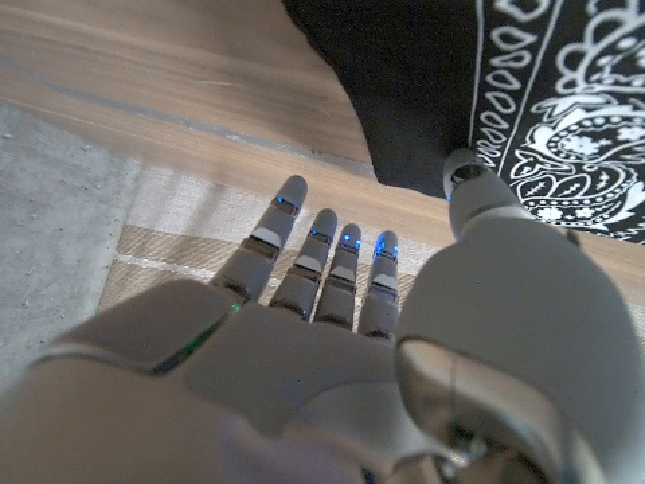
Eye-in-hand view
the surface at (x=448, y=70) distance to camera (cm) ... 8.3
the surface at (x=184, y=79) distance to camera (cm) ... 17.5
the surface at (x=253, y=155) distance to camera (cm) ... 28.0
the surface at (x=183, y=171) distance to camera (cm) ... 54.0
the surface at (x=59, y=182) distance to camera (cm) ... 51.1
